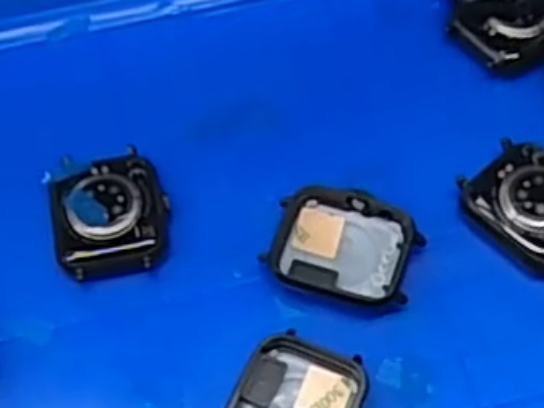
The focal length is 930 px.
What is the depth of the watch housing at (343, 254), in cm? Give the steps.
Edge pixels: (265, 252), (403, 300)
Physical size ≈ 4.7 cm
Size in pixels = √((403 − 265)² + (300 − 252)²) = 146 px
Depth = focal length × physical size ÷ size in pixels = 930 × 4.7 ÷ 146 = 29.9 cm
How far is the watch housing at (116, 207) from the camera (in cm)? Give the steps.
Edge pixels: (110, 157), (109, 278)
Physical size ≈ 4.0 cm
Size in pixels = √((110 − 109)² + (278 − 157)²) = 121 px
Depth = focal length × physical size ÷ size in pixels = 930 × 4.0 ÷ 121 = 30.7 cm
